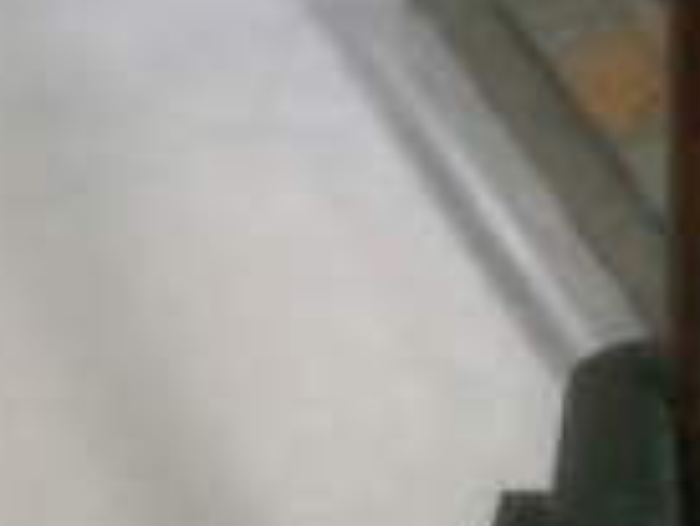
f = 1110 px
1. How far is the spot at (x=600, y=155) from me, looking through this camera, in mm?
228 mm
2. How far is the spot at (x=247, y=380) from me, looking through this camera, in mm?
229 mm
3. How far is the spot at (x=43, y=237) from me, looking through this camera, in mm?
246 mm
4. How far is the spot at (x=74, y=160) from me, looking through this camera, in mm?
257 mm
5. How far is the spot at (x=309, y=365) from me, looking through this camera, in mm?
231 mm
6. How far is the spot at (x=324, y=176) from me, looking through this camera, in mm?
258 mm
